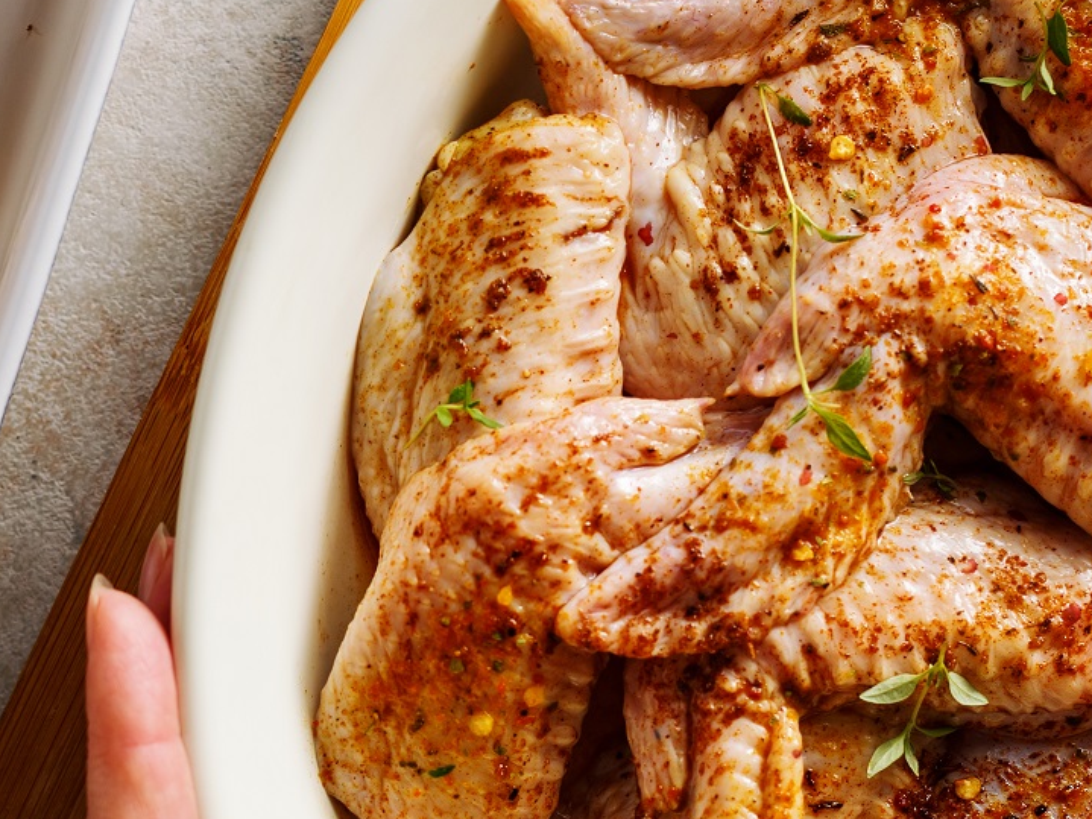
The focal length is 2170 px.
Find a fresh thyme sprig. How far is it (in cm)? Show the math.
Pixel: (795, 348)
Opposite edges: (767, 84), (843, 455)
Size in pixels = √((843 − 767)² + (455 − 84)²) = 379 px
Physical size ≈ 5.4 cm
Distance from the camera = focal length × physical size / size in pixels = 2170 × 5.4 / 379 = 30.9 cm
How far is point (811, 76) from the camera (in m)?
0.339
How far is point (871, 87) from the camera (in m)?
0.336
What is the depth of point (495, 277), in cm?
32.7
